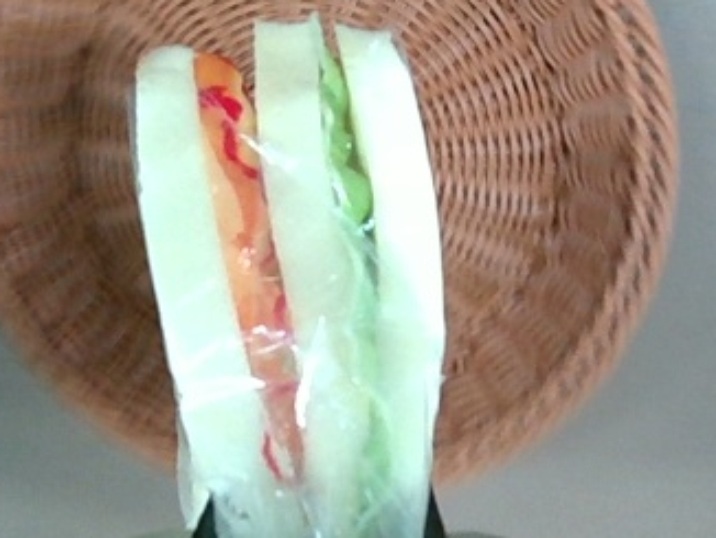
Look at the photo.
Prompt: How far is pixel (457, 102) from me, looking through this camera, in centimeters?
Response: Looks like 35.2 centimeters.

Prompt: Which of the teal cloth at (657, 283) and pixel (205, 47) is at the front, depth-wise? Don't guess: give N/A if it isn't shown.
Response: N/A

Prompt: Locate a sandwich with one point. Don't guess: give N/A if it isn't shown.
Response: (293, 341)

